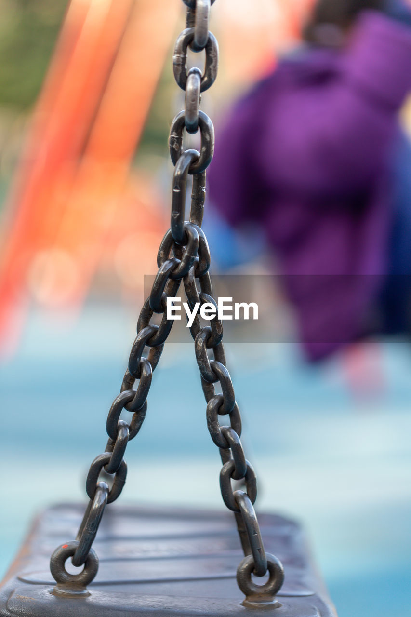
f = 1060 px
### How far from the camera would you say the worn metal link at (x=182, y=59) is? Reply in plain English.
From the lens, the worn metal link at (x=182, y=59) is about 635 mm away.

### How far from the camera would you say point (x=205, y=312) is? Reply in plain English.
From the lens, point (x=205, y=312) is about 649 mm away.

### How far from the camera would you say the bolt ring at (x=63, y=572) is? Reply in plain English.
From the lens, the bolt ring at (x=63, y=572) is about 662 mm away.

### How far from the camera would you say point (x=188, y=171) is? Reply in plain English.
From the lens, point (x=188, y=171) is about 633 mm away.

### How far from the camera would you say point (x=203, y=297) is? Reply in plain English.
From the lens, point (x=203, y=297) is about 653 mm away.

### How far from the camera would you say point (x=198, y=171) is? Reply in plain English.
From the lens, point (x=198, y=171) is about 638 mm away.

